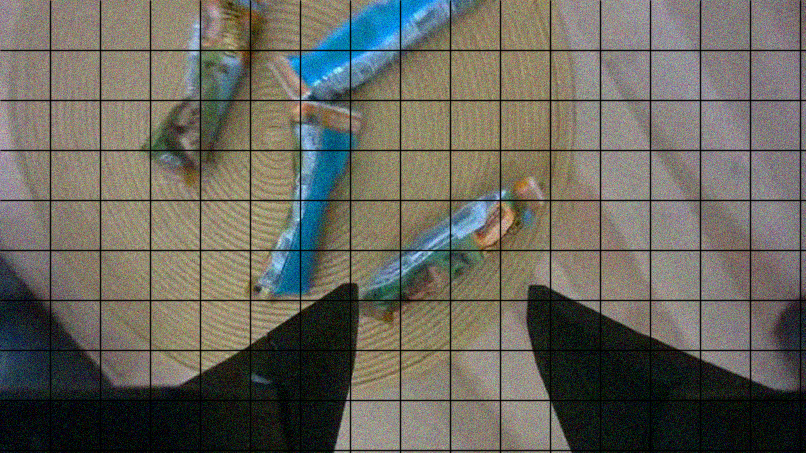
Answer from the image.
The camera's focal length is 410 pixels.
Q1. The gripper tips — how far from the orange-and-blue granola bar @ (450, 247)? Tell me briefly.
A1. About 13.7 cm from the orange-and-blue granola bar @ (450, 247).

